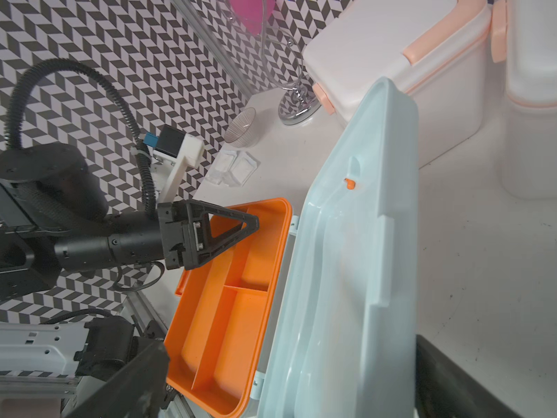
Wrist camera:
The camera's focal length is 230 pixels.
In which direction and by how much should the end effector translate sideways to align with the peach handle at 498,22, in cm?
Answer: 20.3cm right
Left or right: where is the lid at 547,32 relative to the jaws?
Answer: Right
find the forward offset of the lid at 547,32 from the fingertips along the gripper's axis
(in cm)
Answer: 13.2cm
gripper pushed 40cm where it points... still short of the peach handle at 498,22?
Answer: No
